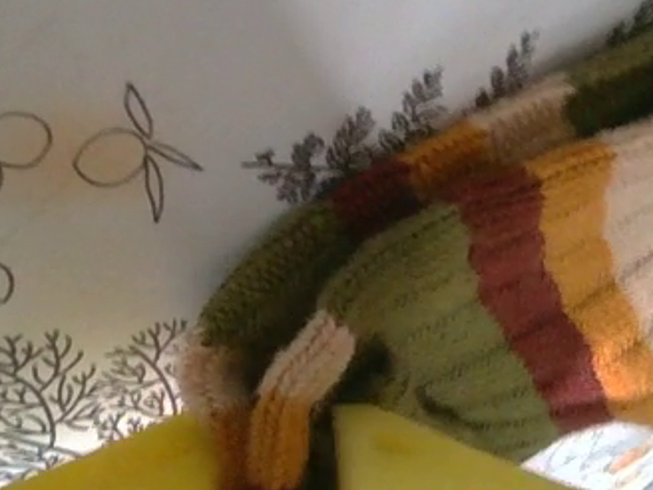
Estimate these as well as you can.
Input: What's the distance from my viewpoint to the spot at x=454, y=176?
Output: 3.6 in.
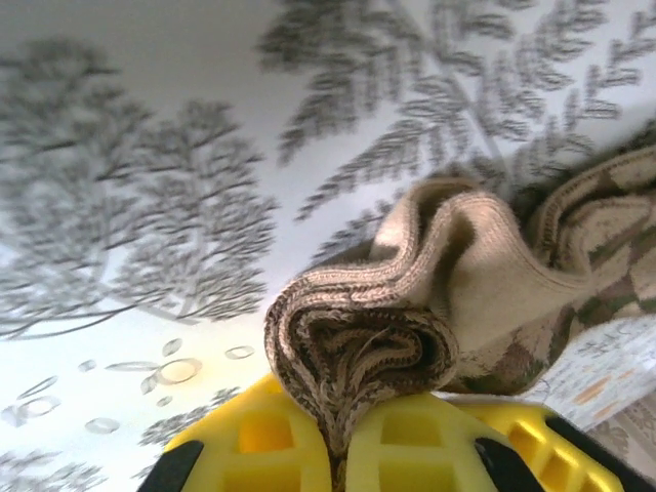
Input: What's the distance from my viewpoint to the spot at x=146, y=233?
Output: 2.4 in.
